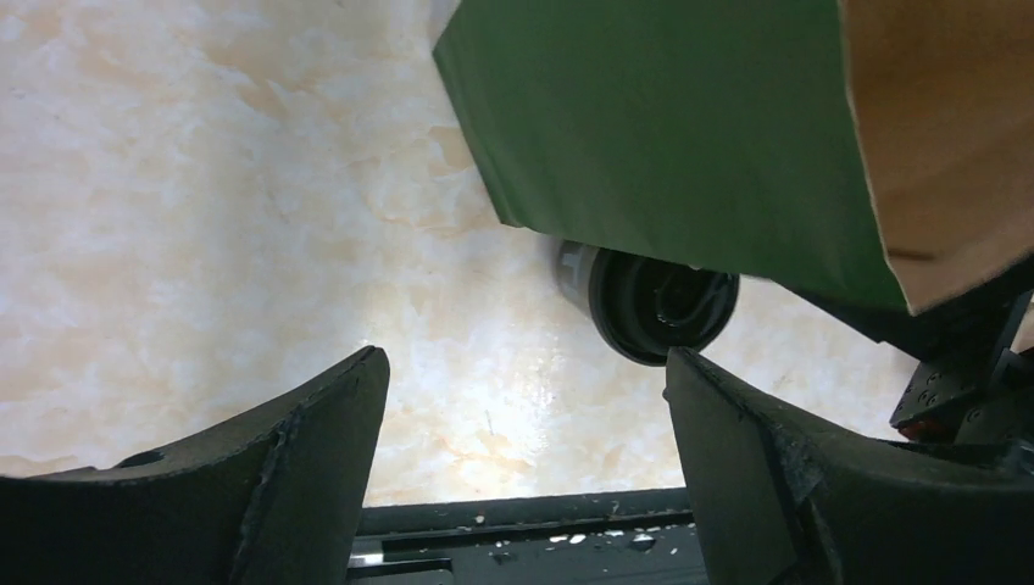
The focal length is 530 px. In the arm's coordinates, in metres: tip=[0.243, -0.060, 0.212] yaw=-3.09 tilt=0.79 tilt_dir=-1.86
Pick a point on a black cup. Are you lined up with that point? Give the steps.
Black cup: at (659, 305)
Where the gripper would land if lowered straight down: (424, 282)
Error right in the image ≈ 0.107 m
Error up in the image ≈ -0.005 m
Image right, in the arm's axes = (cos(yaw), sin(yaw)) = (cos(-3.09), sin(-3.09)) = (-0.999, -0.052)
Image up, in the arm's axes = (-sin(yaw), cos(yaw)) = (0.052, -0.999)
Move = error right * image right + error up * image up = 0.107 * (-0.999, -0.052) + (-0.005) * (0.052, -0.999) = (-0.107, -0.001) m
New position = tip + move = (0.243, -0.060) + (-0.107, -0.001) = (0.136, -0.061) m
Length of the move = sqrt((-0.107)^2 + (-0.001)^2) = 0.107 m
Lined up (within 0.02 m)? 0.107 >= 0.02, so no
